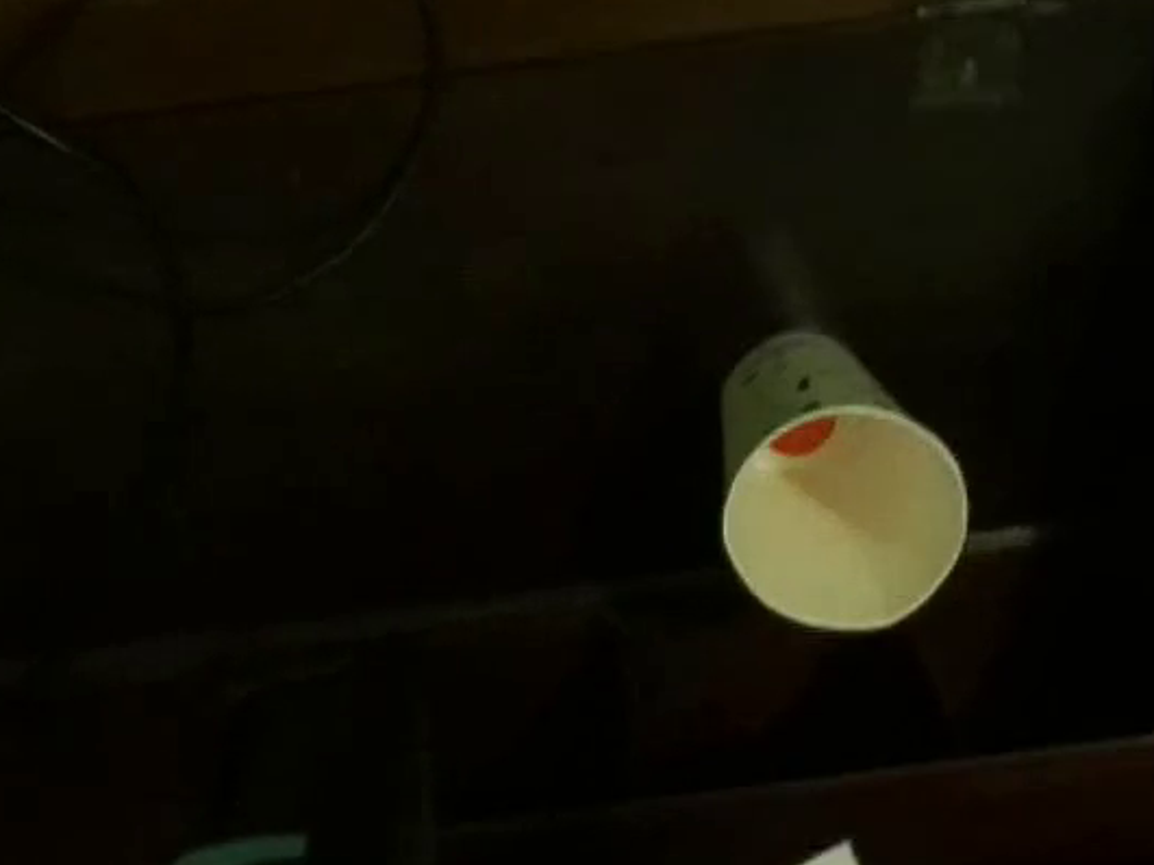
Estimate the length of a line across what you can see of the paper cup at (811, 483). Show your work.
Actual size: about 11.3 cm
Opposite edges: (721, 395), (928, 597)
Size in the image = sqrt((928 - 721)^2 + (597 - 395)^2) = 289 px
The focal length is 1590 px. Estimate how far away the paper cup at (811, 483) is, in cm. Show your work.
Depth = focal length * actual size / size in the image = 1590 * 11.3 / 289 = 62.2 cm
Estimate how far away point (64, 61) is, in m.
0.576
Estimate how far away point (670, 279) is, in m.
0.632
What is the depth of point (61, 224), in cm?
60.5
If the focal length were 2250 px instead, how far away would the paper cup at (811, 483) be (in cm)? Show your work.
Depth = focal length * actual size / size in the image = 2250 * 11.3 / 289 = 88.0 cm
